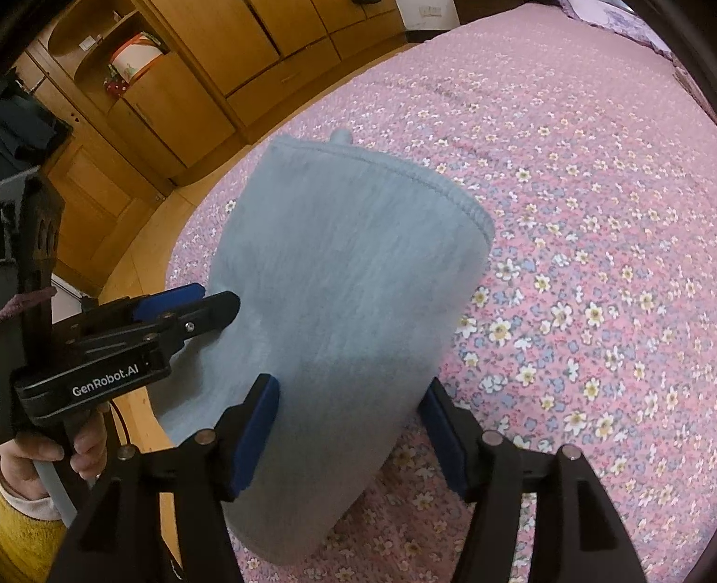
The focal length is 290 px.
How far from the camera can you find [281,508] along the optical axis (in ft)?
0.30

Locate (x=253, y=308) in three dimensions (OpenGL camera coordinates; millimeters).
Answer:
(-53, -8, -137)

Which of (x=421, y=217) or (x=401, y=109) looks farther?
(x=401, y=109)

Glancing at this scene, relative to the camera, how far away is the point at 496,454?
0.06 meters

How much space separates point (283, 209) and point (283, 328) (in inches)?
2.37

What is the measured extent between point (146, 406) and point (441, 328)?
3.618 ft

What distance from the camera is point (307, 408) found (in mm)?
102

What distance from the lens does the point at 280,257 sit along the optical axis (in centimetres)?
13.2

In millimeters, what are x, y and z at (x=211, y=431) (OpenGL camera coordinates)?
(-44, -42, -71)

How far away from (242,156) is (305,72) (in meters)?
0.62

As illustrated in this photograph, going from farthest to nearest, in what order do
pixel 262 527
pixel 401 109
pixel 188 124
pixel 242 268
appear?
pixel 188 124 > pixel 401 109 > pixel 242 268 > pixel 262 527

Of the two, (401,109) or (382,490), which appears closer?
(382,490)

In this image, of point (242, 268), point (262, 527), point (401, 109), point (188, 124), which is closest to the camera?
point (262, 527)

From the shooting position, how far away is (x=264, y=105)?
1.24 m

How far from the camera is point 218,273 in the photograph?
16.3cm

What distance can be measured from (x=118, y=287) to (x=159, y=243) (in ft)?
1.34

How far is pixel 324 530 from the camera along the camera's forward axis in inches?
3.66

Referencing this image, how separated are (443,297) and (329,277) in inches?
1.78

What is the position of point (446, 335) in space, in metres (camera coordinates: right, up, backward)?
(0.033, -0.016, -0.103)

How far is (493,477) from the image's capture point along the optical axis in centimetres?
5.4

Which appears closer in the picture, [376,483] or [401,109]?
[376,483]

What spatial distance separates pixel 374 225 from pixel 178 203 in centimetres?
168.6

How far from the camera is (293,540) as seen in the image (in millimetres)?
87
